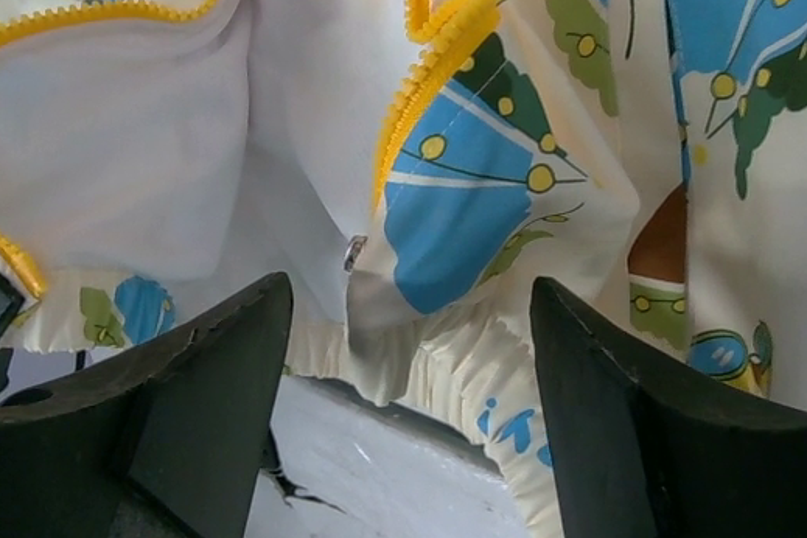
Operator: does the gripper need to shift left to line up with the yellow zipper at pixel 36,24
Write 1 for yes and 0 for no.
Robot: 1
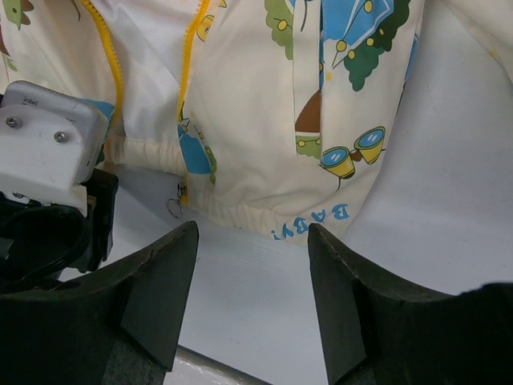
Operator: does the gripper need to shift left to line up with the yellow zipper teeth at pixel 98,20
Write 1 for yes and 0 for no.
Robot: 1
